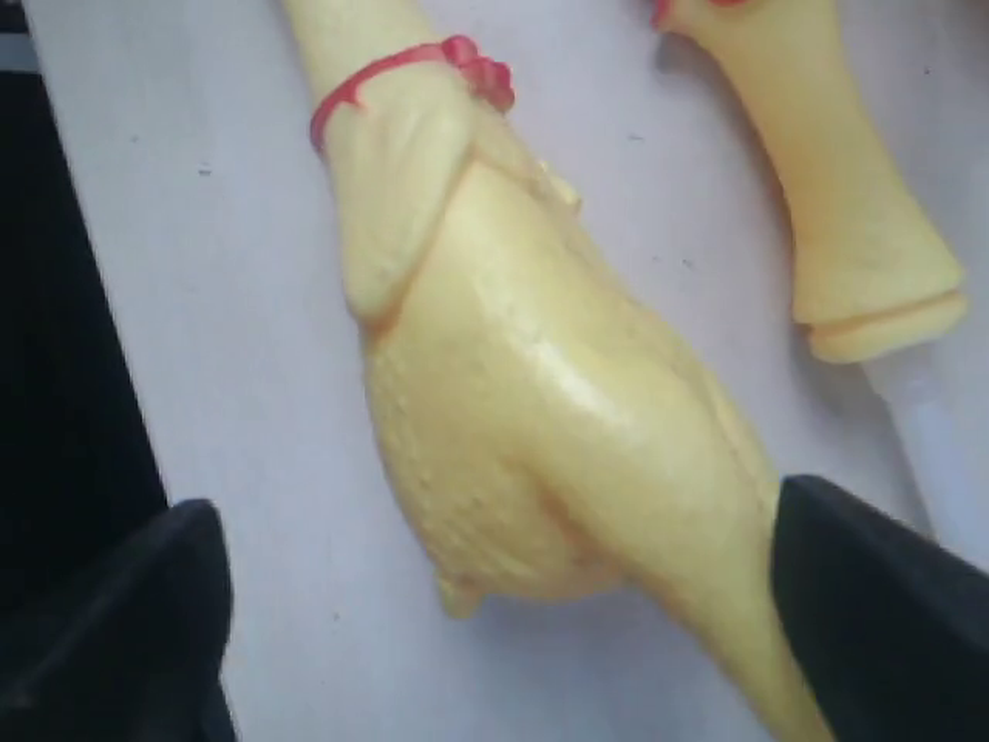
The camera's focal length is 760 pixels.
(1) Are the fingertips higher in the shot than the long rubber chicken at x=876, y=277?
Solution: no
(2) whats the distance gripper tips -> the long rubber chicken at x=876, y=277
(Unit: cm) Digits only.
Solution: 14.2
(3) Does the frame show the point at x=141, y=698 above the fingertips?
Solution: no
